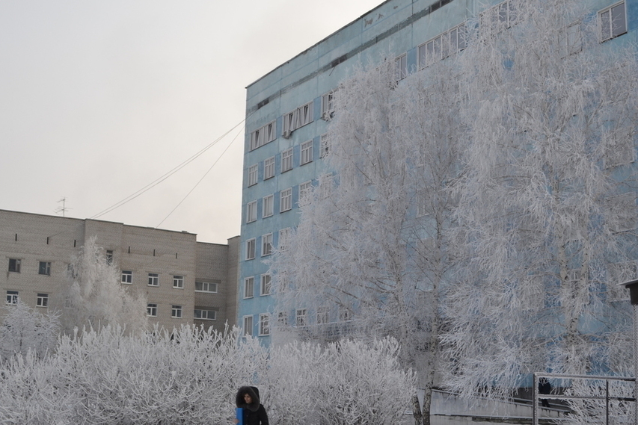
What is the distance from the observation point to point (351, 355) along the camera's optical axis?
17680 millimetres

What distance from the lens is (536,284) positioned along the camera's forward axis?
2126cm

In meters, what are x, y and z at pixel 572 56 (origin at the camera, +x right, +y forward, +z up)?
(7.26, 22.54, 4.47)

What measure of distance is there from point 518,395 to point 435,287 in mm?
6066

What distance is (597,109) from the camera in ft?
71.5

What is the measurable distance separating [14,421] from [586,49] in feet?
60.0

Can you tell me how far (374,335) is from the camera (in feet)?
81.4

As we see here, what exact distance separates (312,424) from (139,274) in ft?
195

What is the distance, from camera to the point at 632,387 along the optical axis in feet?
53.8

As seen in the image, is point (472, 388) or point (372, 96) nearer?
point (472, 388)

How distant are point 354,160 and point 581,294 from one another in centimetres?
1074

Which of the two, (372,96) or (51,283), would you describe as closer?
(372,96)

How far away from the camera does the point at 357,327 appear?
26.5 m

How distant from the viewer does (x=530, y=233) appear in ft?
71.5

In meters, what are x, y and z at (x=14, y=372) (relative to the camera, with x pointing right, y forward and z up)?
(-5.71, 14.80, -3.01)

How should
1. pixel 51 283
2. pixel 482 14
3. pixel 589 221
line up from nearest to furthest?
pixel 589 221
pixel 482 14
pixel 51 283

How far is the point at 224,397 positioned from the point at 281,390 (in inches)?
77.4

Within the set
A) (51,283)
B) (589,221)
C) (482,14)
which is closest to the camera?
(589,221)

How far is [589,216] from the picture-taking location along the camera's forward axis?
20.6 meters

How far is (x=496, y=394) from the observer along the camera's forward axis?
2207 centimetres

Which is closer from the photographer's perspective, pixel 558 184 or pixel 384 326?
pixel 558 184

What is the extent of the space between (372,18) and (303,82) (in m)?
7.69

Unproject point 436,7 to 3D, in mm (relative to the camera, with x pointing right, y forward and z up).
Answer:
(5697, 38359, 9916)
